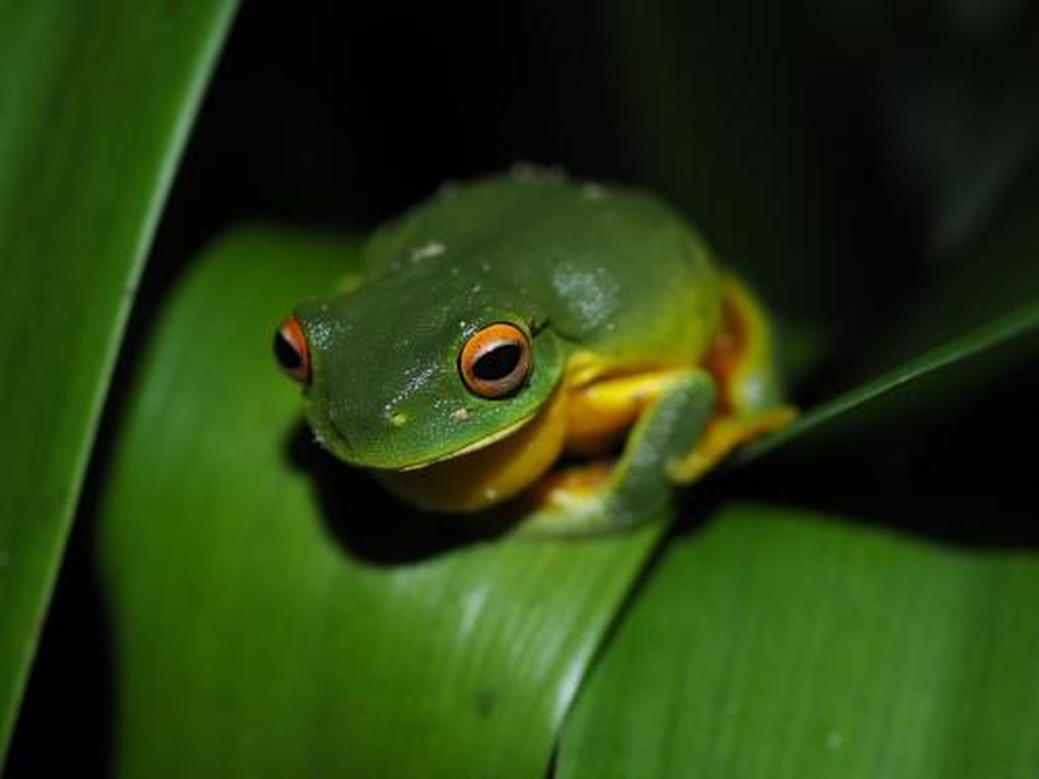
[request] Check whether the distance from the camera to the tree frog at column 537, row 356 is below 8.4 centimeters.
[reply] no
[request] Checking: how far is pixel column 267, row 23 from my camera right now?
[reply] ~12.8 centimeters
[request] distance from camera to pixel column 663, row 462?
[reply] ~11.1 centimeters
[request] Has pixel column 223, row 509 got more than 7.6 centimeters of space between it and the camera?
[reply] yes
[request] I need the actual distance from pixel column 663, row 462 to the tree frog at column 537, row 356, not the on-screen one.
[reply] ~1.1 centimeters
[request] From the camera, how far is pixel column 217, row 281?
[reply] ~11.2 centimeters
